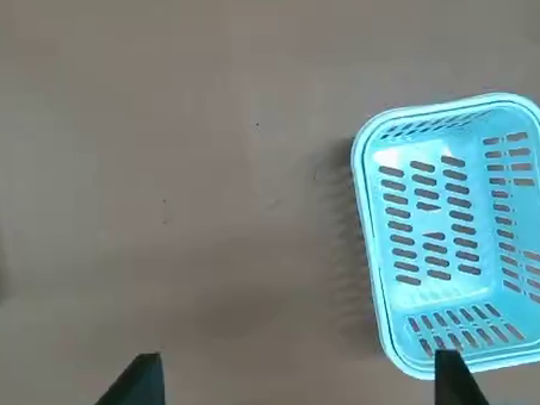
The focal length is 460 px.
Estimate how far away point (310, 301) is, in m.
0.61
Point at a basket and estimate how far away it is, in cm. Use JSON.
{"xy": [458, 186], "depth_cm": 59.9}
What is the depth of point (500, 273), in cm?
59.9
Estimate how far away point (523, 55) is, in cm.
59.5
